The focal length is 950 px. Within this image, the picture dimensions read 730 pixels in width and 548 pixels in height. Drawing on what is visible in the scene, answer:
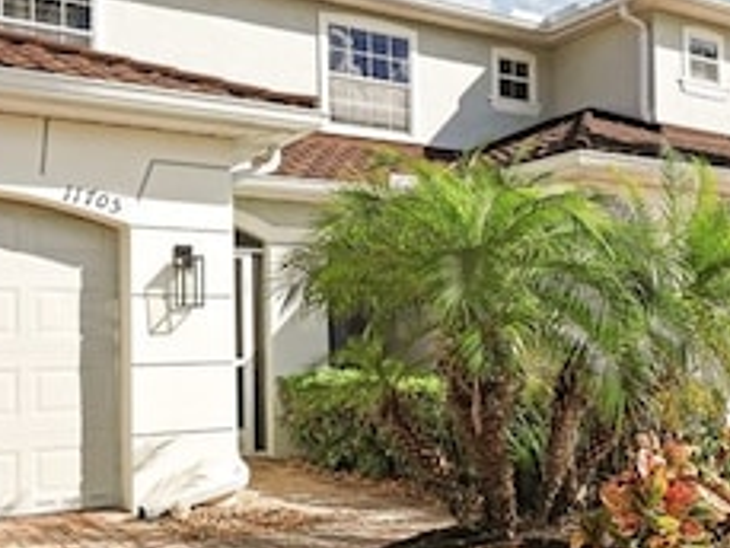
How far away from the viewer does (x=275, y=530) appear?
760 centimetres

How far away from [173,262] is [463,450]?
11.0 feet

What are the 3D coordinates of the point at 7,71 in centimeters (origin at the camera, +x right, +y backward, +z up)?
(-266, -734, 150)

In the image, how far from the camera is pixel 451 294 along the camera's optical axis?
5.28 metres

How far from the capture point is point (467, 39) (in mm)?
15527

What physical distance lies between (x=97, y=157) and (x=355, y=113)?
6994 millimetres

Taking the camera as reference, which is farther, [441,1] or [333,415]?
[441,1]

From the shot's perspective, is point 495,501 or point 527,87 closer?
point 495,501

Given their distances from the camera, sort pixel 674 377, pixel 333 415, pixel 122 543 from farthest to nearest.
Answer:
pixel 333 415, pixel 122 543, pixel 674 377

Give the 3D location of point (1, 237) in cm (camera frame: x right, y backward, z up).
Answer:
(-294, -792, 28)

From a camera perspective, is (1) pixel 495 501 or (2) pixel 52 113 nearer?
(1) pixel 495 501

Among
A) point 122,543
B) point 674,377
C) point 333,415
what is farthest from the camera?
point 333,415

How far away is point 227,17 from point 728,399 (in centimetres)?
971

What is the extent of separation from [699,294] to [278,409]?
664 cm

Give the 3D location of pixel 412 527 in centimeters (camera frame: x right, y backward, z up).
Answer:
(40, -764, -207)

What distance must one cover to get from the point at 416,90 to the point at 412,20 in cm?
109

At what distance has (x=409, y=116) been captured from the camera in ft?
48.9

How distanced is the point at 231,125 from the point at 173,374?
2.22 metres

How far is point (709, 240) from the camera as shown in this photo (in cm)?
615

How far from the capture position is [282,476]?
33.4ft

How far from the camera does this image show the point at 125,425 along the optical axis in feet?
26.9

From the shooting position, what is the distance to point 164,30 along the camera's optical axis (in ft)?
43.6

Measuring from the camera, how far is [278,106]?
8.52m
